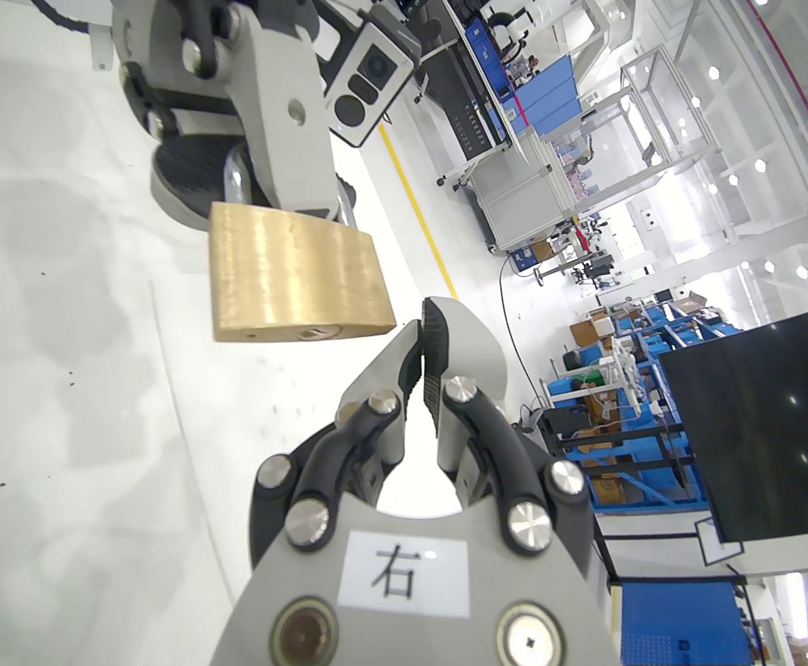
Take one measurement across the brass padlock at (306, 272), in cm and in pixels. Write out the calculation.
True size ≈ 4.3 cm
Endpoints: (209, 272), (382, 272)
Size in pixels = 382 − 209 = 173 px
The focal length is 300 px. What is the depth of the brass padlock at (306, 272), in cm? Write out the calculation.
Depth = focal length × true size ÷ size in pixels = 300 × 4.3 ÷ 173 = 7.5 cm
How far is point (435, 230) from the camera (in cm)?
247.5
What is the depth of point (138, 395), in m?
0.218
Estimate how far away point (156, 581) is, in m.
0.188
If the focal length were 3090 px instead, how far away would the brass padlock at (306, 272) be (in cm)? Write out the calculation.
Depth = focal length × true size ÷ size in pixels = 3090 × 4.3 ÷ 173 = 76.8 cm
